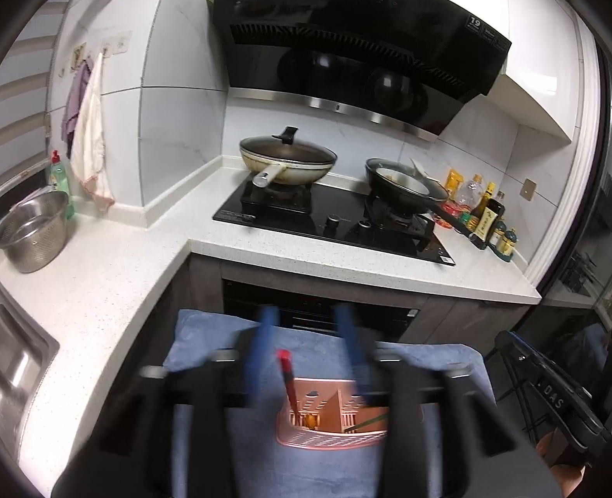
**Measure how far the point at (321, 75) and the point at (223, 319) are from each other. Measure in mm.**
Approx. 821 mm

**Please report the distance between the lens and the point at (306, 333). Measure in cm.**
Approx. 44.9 cm

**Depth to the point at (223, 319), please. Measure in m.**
Approx. 0.436 m

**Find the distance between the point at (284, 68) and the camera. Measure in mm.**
Approx. 672 mm

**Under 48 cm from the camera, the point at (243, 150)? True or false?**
False

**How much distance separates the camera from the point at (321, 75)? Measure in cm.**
Approx. 68.7 cm

